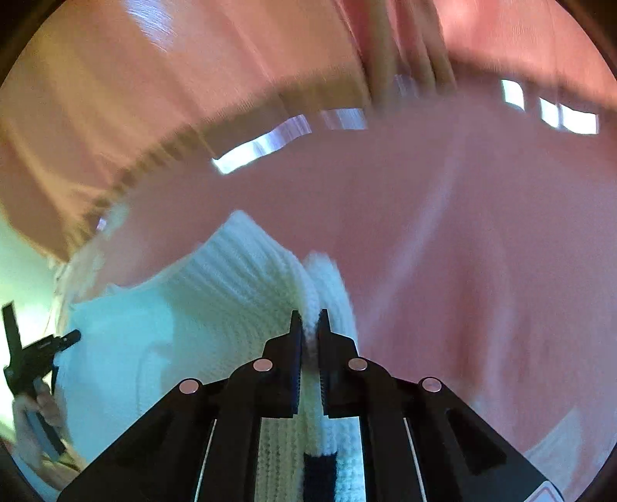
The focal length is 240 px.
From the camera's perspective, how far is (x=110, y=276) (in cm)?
28.6

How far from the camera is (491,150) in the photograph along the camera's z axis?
0.606ft

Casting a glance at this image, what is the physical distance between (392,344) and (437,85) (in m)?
0.38

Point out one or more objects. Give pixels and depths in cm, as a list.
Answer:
- white knit garment (185, 328): 16.8 cm

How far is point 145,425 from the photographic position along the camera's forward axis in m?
0.04

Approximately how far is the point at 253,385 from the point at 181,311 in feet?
0.46

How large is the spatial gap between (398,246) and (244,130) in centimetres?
27.5

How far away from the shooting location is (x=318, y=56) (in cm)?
21.6

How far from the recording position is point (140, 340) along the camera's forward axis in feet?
0.58

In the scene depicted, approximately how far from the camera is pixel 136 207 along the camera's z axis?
15.20 inches

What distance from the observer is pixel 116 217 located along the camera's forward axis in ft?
1.38

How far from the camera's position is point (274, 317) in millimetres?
145

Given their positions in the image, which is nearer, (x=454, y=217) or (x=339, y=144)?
(x=454, y=217)

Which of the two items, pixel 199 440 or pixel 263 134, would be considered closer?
pixel 199 440

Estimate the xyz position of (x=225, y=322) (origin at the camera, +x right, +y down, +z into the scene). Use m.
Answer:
(-0.063, 0.048, 0.160)

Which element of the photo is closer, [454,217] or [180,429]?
[180,429]

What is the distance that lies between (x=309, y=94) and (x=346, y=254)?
0.778 ft

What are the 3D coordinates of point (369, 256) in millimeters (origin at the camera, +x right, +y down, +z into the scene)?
(44, -1, 176)
